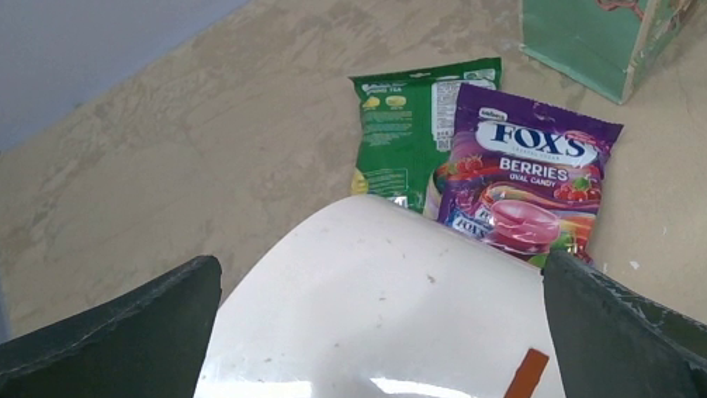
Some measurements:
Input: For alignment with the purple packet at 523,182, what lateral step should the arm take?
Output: right by 9.7 cm
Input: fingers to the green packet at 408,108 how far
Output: 35.1 cm
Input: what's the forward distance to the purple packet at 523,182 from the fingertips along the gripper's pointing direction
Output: 20.0 cm
